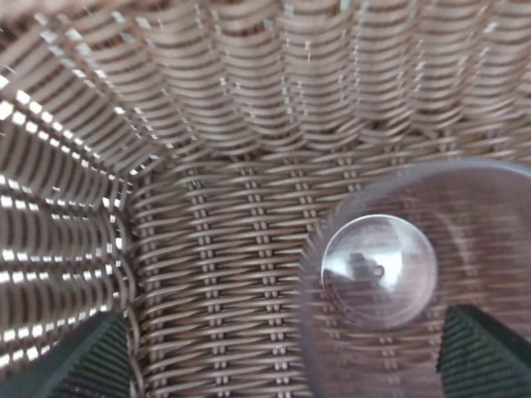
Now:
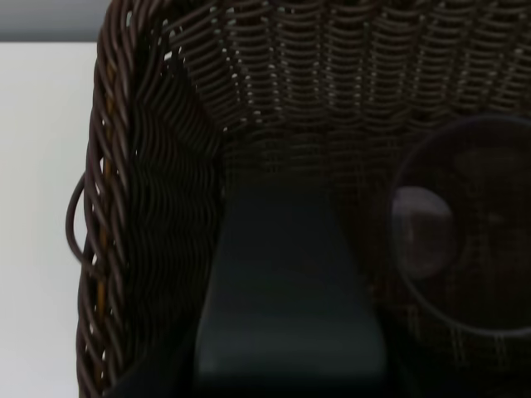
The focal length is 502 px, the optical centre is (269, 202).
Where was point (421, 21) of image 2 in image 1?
[345, 8]
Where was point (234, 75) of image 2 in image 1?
[118, 110]
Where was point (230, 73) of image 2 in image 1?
[110, 108]
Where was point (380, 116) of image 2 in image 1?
[325, 130]
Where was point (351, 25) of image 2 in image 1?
[248, 29]
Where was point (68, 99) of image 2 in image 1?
out of view
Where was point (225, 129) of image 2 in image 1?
[133, 172]
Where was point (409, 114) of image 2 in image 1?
[361, 123]
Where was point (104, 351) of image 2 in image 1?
out of view
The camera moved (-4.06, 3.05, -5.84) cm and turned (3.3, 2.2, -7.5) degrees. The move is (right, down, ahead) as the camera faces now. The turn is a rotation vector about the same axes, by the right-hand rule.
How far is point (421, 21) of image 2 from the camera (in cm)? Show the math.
Match in image 1: (345, 8)
Lens distortion: small
With the camera's turn undone = (345, 8) rotated by (-3.3, -2.2, 7.5) degrees = (346, 51)
Parallax in x = 346 − 421 = -75 px
Pixels from centre = 346 − 269 = 77 px
Depth = (focal length × move right − pixels from centre × move ahead) / parallax = (502 × (-4.06) − 77 × (-5.84)) / (-75) = (-2038.12 − (-449.68)) / (-75) = -1588.44 / (-75) = 21.2 cm
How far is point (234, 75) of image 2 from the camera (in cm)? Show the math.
Match in image 1: (118, 110)
Lens distortion: small
With the camera's turn undone = (118, 110) rotated by (-3.3, -2.2, 7.5) degrees = (110, 118)
Parallax in x = 110 − 234 = -124 px
Pixels from centre = 110 − 269 = -159 px
Depth = (focal length × move right − pixels from centre × move ahead) / parallax = (502 × (-4.06) − (-159) × (-5.84)) / (-124) = (-2038.12 − 928.56) / (-124) = -2966.68 / (-124) = 23.9 cm
